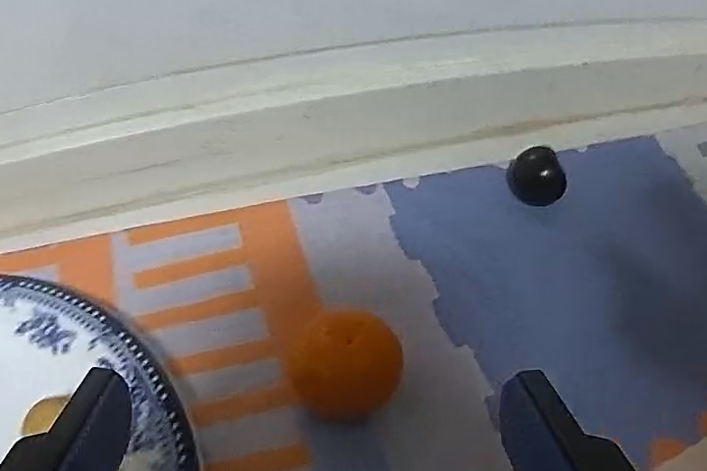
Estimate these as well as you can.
If the round orange fruit located at [345, 364] were moved slightly leftward in the frame, would it get farther from the small dark round fruit located at [536, 176] in the image?
yes
If the small dark round fruit located at [536, 176] must leave the photo by the nearest side, which way does it travel, right or left?
right
If the round orange fruit located at [345, 364] and the small dark round fruit located at [536, 176] were towed in a line straight toward the camera, would the round orange fruit located at [345, 364] be in front?
yes
If a lamp at the camera lit two equally pale objects, which would get more light, the round orange fruit located at [345, 364] or the small dark round fruit located at [536, 176]?
the round orange fruit
